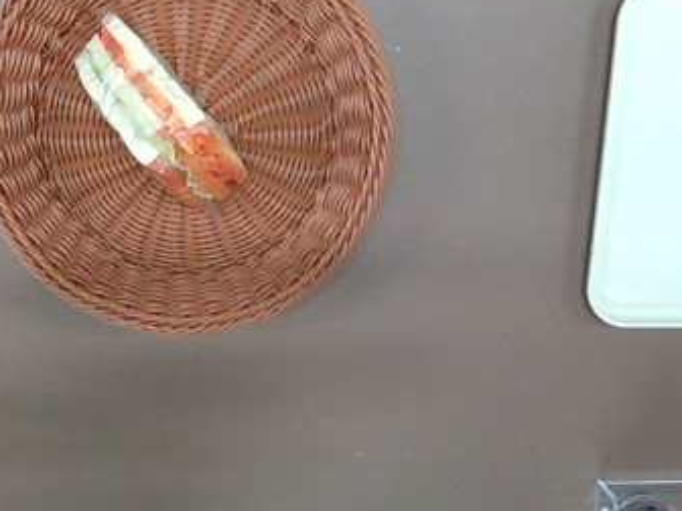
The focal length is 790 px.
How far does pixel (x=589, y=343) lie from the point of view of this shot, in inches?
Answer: 26.0 in from the camera.
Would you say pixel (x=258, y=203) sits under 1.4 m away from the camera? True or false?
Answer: True
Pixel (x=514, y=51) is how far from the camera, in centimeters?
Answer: Close to 60.5 cm.
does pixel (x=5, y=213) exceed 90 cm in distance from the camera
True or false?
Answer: False
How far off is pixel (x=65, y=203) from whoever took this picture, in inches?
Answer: Close to 22.9 in.
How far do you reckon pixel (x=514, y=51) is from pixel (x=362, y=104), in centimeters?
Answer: Close to 12.9 cm.
